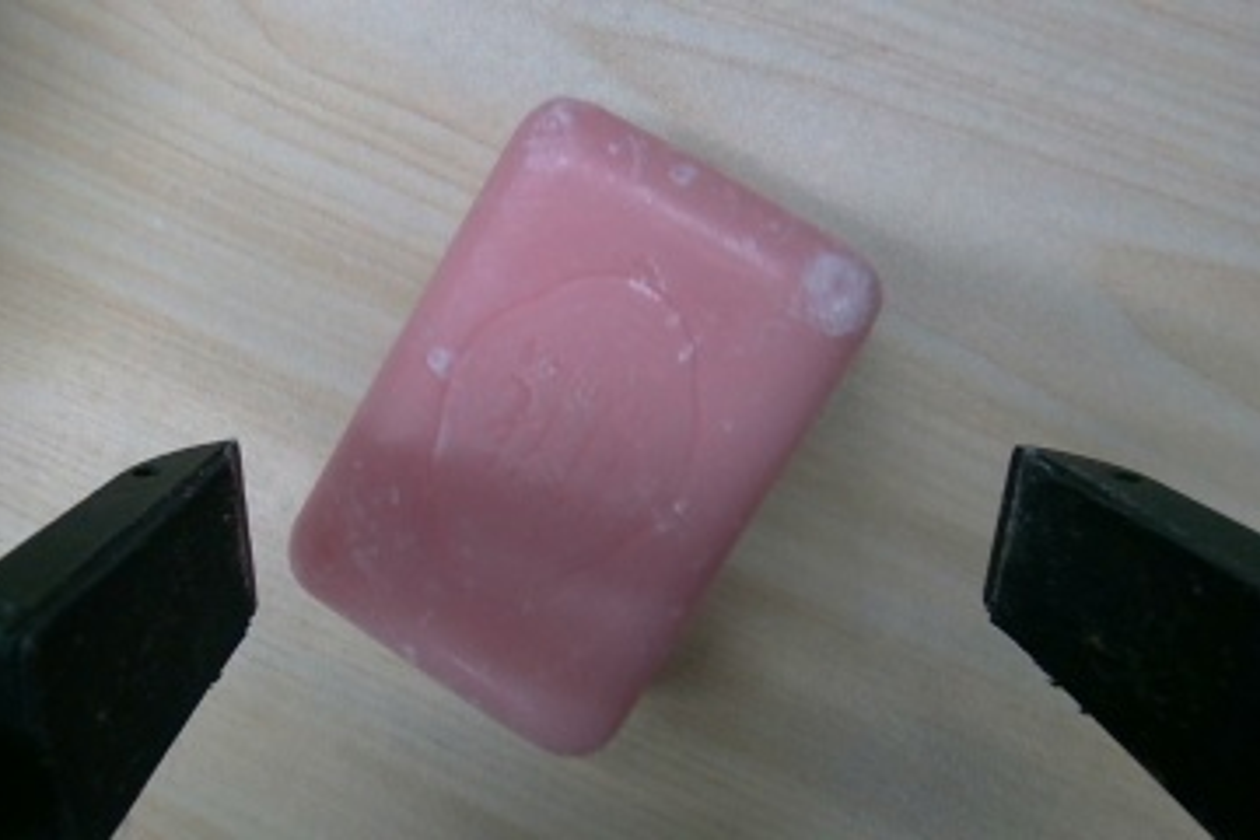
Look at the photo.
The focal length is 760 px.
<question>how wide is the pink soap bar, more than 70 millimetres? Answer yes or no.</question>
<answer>no</answer>
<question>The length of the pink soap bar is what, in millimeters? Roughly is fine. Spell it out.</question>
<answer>seventy-four millimetres</answer>
